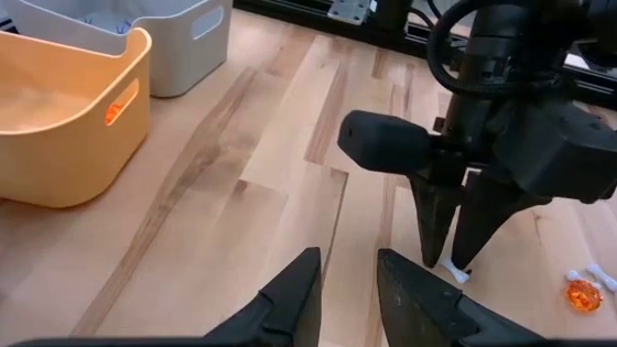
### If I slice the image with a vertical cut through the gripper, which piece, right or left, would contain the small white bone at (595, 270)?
Right

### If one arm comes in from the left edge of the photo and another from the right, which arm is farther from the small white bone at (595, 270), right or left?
Left

